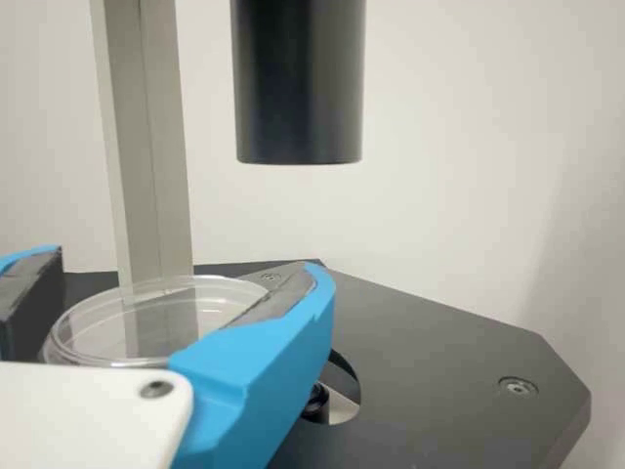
Query: Does the spot at (437, 40) sit beyond the 100cm mark from the camera?
Result: No.
Query: How far from the camera would you say the spot at (258, 179) is? Measure in centimeters. Digits only.
Result: 76.0
Query: Compare the spot at (399, 40) with the spot at (116, 47): which one is closer to the camera?
Result: spot at (116, 47)
Query: Need depth of the spot at (157, 41) from the camera. Measure in centimeters. Digits only.
Result: 22.0
Query: Does the camera see the spot at (437, 185) from a shorter distance than the spot at (74, 254)?
Result: Yes.
Query: I want to know how far the spot at (258, 179) is from the spot at (74, 254). Measure in centimeters. Digits only.
Result: 41.3
